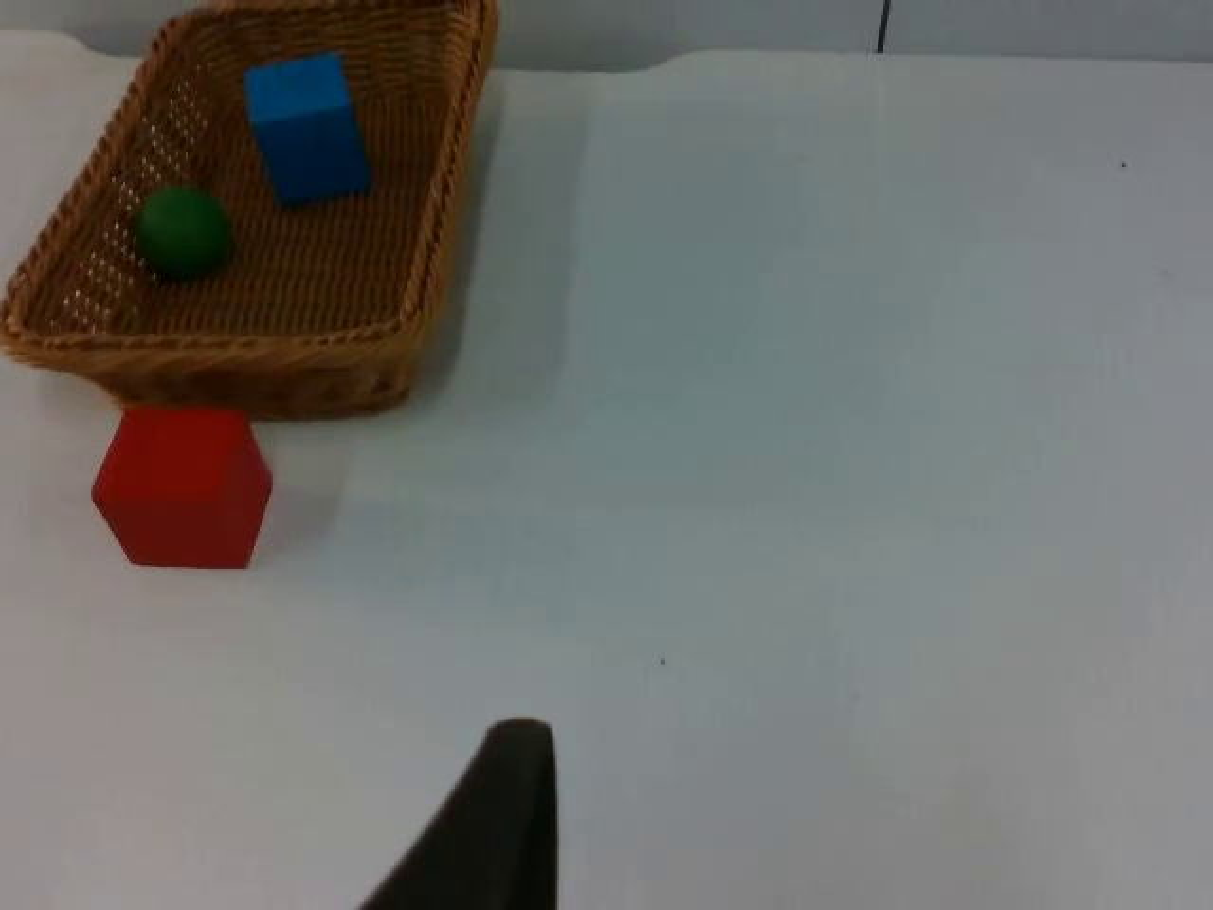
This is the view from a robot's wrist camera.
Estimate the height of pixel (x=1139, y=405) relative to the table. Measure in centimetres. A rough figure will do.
approximately 0 centimeters
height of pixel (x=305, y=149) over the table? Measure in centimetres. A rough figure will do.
approximately 5 centimeters
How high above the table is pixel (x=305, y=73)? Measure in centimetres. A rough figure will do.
approximately 7 centimeters
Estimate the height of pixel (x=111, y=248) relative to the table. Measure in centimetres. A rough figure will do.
approximately 4 centimeters
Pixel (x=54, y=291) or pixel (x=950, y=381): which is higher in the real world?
pixel (x=54, y=291)
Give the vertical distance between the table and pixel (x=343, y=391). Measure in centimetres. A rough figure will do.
approximately 3 centimeters
